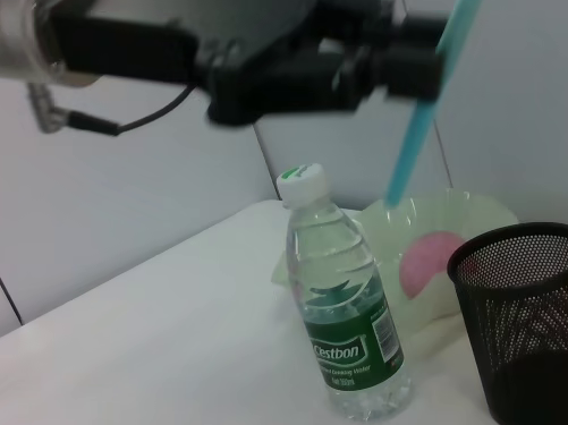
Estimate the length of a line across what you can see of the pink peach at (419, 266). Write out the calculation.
Real size ≈ 6.2 cm
Opposite edges: (401, 285), (453, 233)
Apparent size = √((453 − 401)² + (285 − 233)²) = 74 px
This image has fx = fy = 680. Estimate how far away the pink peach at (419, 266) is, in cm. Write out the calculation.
Depth = focal length × real size / apparent size = 680 × 6.2 / 74 = 57.0 cm
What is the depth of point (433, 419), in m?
0.453
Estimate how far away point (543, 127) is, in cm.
60.7
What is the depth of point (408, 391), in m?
0.481
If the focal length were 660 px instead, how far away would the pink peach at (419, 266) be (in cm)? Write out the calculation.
Depth = focal length × real size / apparent size = 660 × 6.2 / 74 = 55.3 cm
